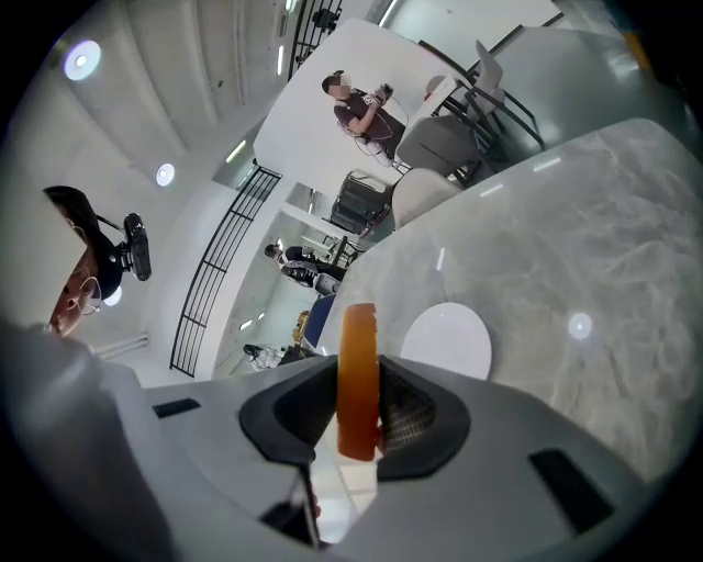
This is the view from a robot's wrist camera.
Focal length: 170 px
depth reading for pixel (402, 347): 0.9 feet
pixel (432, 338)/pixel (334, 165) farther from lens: pixel (334, 165)
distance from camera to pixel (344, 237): 8.5 feet
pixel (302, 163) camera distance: 10.6 feet
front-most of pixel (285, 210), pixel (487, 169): pixel (487, 169)
